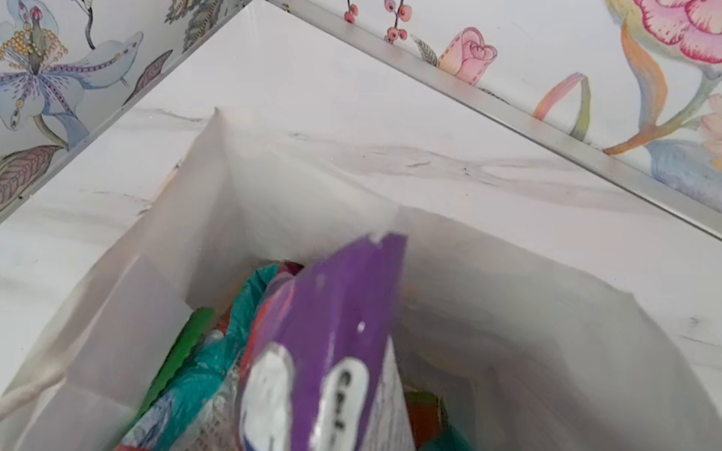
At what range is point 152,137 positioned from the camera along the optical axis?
0.471 metres

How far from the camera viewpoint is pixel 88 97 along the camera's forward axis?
1.666ft

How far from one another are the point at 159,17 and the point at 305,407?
0.563 m

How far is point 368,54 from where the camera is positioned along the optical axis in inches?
21.26

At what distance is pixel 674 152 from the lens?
0.482 m

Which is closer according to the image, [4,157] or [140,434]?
[140,434]

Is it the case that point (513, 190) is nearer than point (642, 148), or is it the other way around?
point (513, 190)

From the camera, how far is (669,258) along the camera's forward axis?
44.0cm

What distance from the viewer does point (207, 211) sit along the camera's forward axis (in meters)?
0.152

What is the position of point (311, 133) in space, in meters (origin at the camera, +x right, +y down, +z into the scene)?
(-0.052, -0.082, 0.484)

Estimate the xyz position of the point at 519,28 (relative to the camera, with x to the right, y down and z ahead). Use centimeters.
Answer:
(13.8, -16.6, 48.5)

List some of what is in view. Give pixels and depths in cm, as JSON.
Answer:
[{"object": "purple pouch", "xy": [333, 325], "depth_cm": 8.5}]

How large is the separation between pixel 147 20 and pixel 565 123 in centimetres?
44.1

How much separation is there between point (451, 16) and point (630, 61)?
16.0 centimetres

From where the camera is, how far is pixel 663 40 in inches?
16.93

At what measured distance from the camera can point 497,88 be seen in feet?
1.759

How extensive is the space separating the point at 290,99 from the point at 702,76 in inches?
13.39

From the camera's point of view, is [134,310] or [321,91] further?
[321,91]
